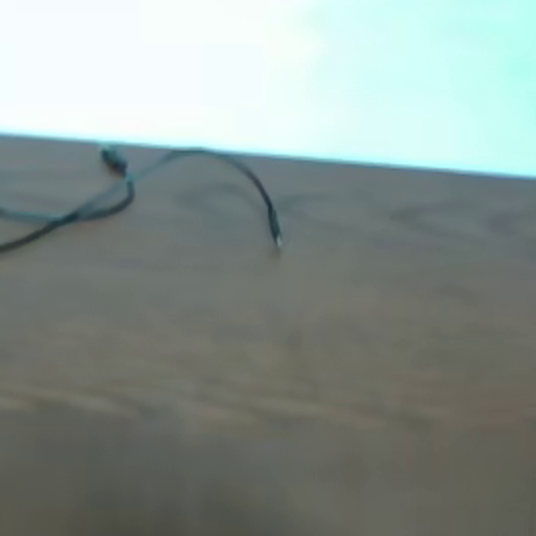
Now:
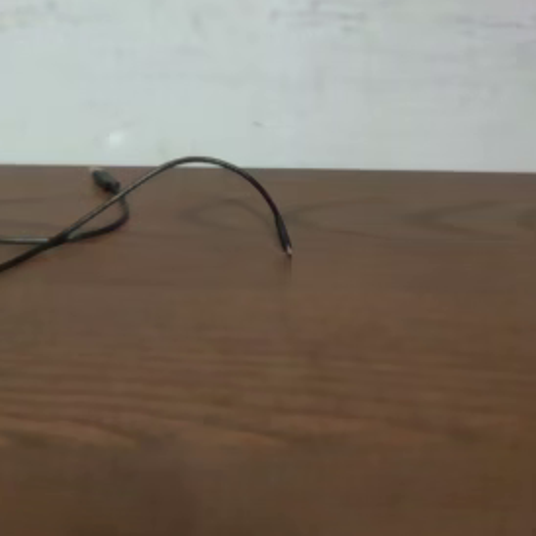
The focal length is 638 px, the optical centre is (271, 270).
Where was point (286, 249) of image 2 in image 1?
[276, 240]
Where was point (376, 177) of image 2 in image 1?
[366, 169]
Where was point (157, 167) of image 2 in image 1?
[162, 151]
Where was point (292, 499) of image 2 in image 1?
[267, 469]
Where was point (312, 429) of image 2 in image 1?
[287, 409]
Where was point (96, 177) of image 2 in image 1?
[105, 155]
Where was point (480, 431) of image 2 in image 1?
[429, 419]
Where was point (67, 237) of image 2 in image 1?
[78, 216]
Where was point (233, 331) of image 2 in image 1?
[225, 316]
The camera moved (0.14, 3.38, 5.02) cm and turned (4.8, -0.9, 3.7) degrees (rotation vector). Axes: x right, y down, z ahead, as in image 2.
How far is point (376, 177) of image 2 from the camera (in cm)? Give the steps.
Match in image 1: (366, 169)
Lens distortion: small
Corrected for the turn = (366, 169) rotated by (-4.8, 0.9, -3.7) degrees = (370, 217)
Shift in y = 217 − 177 = 40 px
Pixels from centre = 217 − 270 = -53 px
Depth = (focal length × move down − pixels from centre × move ahead) / shift = (638 × 3.38 − (-53) × 5.02) / 40 = (2156.44 − (-266.06)) / 40 = 2422.5 / 40 = 60.6 cm
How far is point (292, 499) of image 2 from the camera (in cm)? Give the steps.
Match in image 1: (267, 469)
Lens distortion: small
Corrected for the turn = (267, 469) rotated by (-4.8, 0.9, -3.7) degrees = (292, 529)
Shift in y = 529 − 499 = 30 px
Pixels from centre = 529 − 270 = 259 px
Depth = (focal length × move down − pixels from centre × move ahead) / shift = (638 × 3.38 − 259 × 5.02) / 30 = (2156.44 − 1300.18) / 30 = 856.26 / 30 = 28.5 cm
